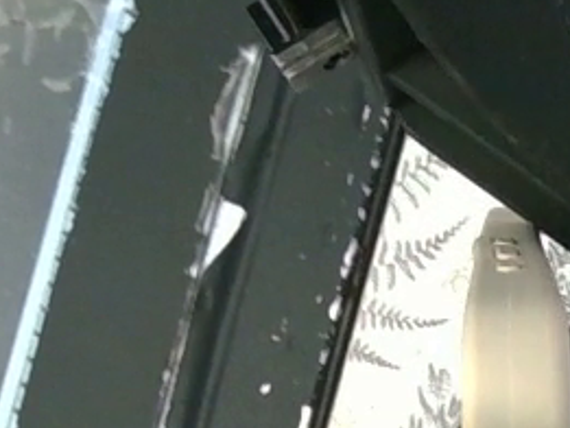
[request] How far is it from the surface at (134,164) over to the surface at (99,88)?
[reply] 3.6 centimetres
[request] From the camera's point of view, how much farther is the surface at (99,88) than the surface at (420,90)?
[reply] My estimate is 26.9 centimetres.
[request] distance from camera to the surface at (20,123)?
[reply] I'd say 44.6 centimetres.
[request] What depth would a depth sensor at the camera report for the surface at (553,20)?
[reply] I'd estimate 12.7 centimetres.
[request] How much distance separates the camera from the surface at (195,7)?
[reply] About 43.3 centimetres from the camera.
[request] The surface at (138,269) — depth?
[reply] Roughly 42.2 centimetres from the viewpoint.
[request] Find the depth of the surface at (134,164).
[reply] Somewhere near 43.0 centimetres.
